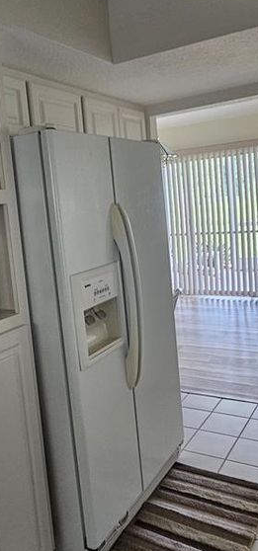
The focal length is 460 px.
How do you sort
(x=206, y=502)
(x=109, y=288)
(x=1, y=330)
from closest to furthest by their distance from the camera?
(x=1, y=330) < (x=109, y=288) < (x=206, y=502)

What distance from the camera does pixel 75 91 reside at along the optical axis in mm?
2583

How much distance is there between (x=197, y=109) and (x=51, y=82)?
132 cm

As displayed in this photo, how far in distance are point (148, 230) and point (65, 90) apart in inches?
38.5

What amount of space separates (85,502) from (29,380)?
53 centimetres

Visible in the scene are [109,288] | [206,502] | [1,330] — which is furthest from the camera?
[206,502]

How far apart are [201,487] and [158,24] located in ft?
7.59

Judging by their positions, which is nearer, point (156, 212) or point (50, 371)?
point (50, 371)

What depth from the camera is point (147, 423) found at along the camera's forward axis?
223cm

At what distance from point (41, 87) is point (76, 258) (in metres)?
1.13

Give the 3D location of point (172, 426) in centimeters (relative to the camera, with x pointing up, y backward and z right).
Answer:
(-80, -249, 23)

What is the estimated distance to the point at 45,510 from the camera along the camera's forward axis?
1821 millimetres

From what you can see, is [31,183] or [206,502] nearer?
[31,183]

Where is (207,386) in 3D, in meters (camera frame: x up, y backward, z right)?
(-0.84, -3.52, 0.59)

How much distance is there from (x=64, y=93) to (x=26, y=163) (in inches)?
41.1

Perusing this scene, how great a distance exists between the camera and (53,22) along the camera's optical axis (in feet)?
6.16

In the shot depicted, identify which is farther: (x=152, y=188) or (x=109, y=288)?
(x=152, y=188)

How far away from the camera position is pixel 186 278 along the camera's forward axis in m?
6.69

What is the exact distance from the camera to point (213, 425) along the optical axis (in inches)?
116

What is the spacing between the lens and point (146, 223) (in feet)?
7.25

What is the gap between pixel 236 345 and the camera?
442 cm

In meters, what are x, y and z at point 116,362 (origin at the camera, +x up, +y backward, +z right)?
(-0.37, -1.96, -0.06)

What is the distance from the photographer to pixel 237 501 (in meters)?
2.25
